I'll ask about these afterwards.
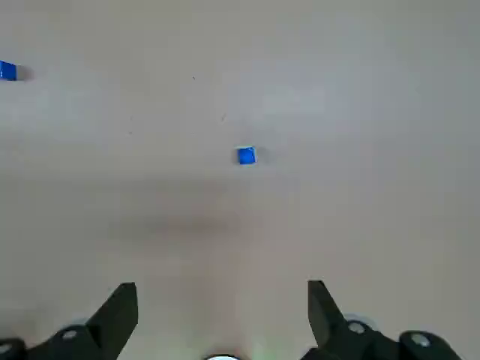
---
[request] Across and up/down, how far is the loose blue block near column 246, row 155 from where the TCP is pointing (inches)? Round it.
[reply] Right 1 inch, then up 2 inches.
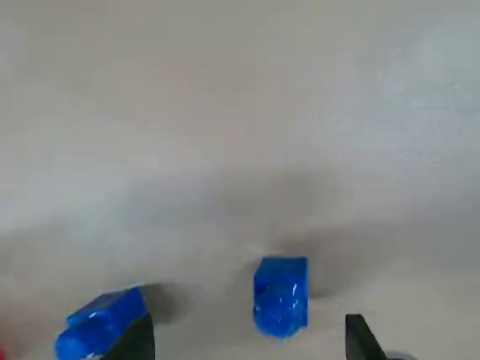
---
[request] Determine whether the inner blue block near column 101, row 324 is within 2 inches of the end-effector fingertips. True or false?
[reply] False.
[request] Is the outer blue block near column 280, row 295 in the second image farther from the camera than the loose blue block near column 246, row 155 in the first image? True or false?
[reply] False.
